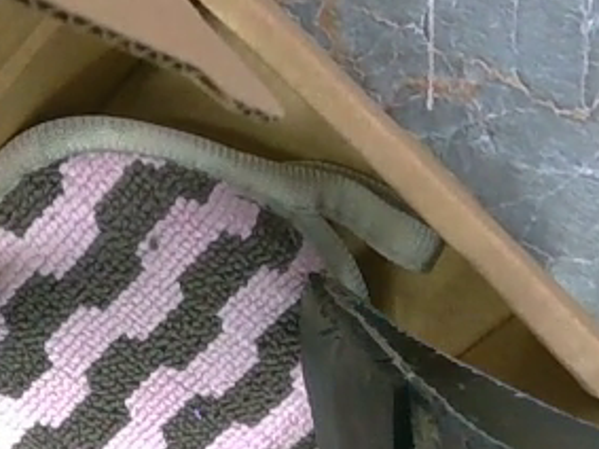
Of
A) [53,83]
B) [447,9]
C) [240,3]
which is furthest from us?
[447,9]

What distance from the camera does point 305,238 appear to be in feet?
0.503

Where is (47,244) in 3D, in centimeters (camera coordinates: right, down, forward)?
(-4.4, 0.4, 14.0)

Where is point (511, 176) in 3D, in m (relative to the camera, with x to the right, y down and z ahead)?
(0.039, -0.009, 0.167)

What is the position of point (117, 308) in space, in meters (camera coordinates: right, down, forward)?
(-0.033, 0.015, 0.146)

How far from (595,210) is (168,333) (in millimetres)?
84

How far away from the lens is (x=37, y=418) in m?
0.153

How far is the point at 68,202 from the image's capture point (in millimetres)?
139

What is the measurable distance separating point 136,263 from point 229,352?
0.081ft

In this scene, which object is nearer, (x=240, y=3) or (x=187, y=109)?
(x=240, y=3)

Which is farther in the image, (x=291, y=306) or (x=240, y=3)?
(x=291, y=306)

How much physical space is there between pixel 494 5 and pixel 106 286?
88 millimetres

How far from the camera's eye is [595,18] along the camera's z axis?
0.159 metres

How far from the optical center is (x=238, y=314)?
0.495 ft

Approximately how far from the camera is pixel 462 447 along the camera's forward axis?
0.274 ft

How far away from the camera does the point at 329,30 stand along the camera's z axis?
0.163 metres

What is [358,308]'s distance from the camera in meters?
0.131

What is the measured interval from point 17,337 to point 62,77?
4.8cm

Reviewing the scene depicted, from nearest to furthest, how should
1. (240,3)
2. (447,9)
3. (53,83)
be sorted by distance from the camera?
(240,3) < (53,83) < (447,9)

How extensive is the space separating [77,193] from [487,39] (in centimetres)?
8.2

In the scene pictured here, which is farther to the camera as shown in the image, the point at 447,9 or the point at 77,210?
the point at 447,9

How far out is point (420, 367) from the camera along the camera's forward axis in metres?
0.107

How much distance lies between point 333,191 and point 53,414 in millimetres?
67
